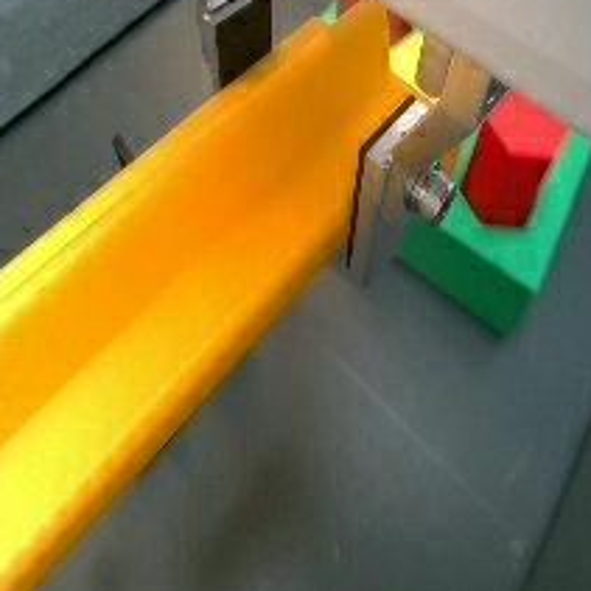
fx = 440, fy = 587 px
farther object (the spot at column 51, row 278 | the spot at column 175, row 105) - The spot at column 175, row 105
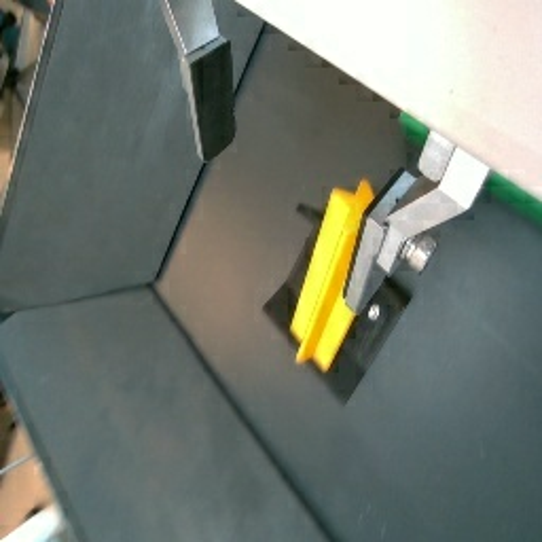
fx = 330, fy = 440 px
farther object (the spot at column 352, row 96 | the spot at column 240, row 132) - The spot at column 240, row 132
